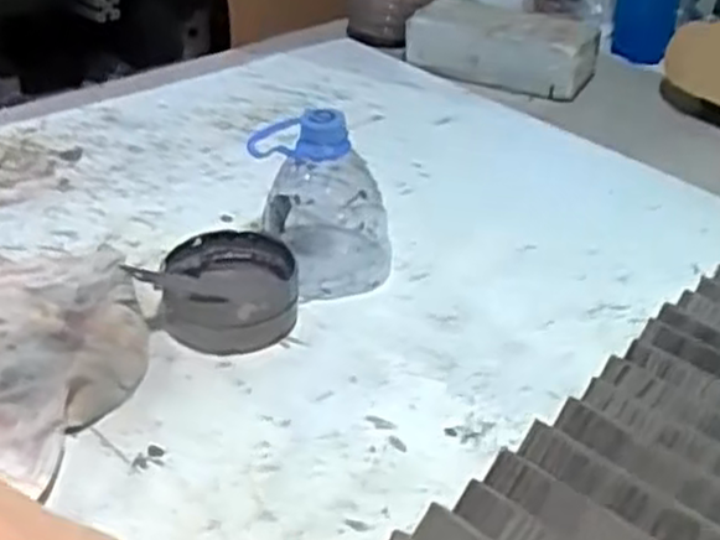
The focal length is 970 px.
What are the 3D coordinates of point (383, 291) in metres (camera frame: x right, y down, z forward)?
(0.018, 0.017, 0.739)

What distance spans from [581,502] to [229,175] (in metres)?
0.581

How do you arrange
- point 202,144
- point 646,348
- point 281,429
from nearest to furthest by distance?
point 646,348
point 281,429
point 202,144

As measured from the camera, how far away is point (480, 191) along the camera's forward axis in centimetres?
85.6

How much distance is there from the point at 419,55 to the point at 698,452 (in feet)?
2.650

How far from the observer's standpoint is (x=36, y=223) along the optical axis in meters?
0.817

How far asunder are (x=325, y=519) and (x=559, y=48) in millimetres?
683

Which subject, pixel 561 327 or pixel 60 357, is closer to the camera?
pixel 60 357

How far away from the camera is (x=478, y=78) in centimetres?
111.8

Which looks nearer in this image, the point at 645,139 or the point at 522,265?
the point at 522,265

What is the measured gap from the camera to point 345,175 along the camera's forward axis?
29.12 inches

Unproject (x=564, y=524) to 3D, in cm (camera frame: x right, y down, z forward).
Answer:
(8.3, 10.4, 38.9)

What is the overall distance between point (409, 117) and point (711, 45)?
0.355 metres

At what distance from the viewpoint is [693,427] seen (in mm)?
427

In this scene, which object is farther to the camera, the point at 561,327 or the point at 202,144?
the point at 202,144

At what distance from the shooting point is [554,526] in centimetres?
38.7

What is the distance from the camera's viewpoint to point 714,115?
39.39 inches

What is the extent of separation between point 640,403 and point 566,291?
0.301m

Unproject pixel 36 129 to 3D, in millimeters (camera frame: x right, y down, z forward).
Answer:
(-322, -140, 992)

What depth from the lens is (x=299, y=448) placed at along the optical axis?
58.1 centimetres

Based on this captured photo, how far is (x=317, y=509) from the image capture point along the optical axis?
1.768 feet

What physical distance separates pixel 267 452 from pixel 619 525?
24.9 cm

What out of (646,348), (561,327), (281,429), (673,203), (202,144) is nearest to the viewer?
(646,348)
